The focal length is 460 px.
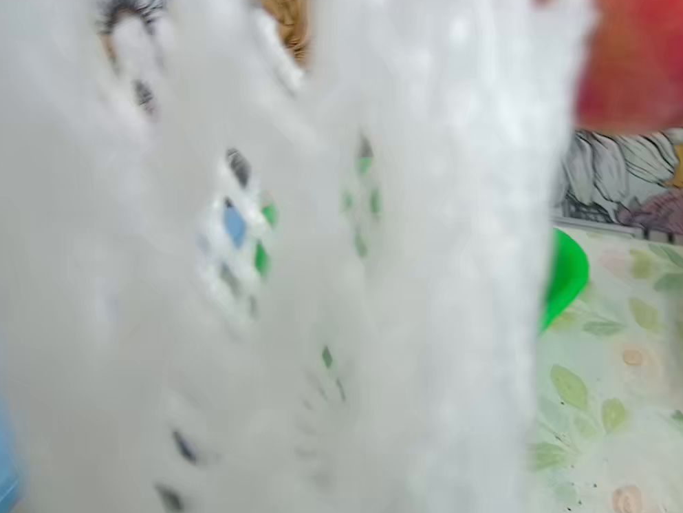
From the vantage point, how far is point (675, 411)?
425 mm

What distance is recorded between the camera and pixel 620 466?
1.308ft

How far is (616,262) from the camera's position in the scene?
0.580m

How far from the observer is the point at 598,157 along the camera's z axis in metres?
0.653

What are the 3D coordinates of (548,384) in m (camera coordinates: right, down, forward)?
(0.218, 0.125, 0.471)

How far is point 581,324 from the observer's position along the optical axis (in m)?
0.518

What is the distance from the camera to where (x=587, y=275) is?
441 millimetres

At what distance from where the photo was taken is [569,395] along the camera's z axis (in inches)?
18.03

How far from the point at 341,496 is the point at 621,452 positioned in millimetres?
465

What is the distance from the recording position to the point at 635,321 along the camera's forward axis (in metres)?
0.509

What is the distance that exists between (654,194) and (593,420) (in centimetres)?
37.7

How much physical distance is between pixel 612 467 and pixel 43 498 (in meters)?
0.472

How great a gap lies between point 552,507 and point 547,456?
0.045 metres

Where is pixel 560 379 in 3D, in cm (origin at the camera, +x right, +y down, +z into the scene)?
(23.2, 12.1, 47.2)

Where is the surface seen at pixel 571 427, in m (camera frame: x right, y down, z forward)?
(0.223, 0.155, 0.433)

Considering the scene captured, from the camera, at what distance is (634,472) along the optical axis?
0.393m
